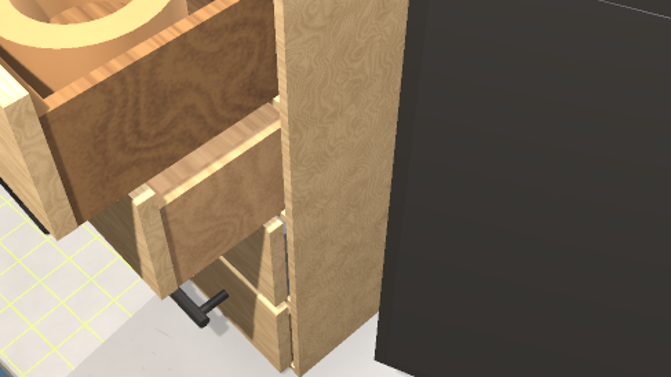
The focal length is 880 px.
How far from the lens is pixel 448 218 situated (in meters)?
0.48

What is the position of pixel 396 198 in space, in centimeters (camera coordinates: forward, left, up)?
(48.7, -3.3, -0.6)

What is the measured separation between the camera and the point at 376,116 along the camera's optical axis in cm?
55.1

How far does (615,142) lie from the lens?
1.283ft

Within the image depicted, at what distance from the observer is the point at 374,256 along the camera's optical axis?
0.69m

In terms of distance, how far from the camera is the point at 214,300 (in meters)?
0.70

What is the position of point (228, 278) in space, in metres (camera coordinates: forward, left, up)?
(0.685, 0.084, -0.071)

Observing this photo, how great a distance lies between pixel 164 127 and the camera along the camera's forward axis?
1.400ft

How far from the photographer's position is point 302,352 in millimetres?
699

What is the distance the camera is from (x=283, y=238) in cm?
58.2

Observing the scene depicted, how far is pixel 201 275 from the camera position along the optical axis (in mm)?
737

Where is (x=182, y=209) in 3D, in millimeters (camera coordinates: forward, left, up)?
(481, 84, -12)
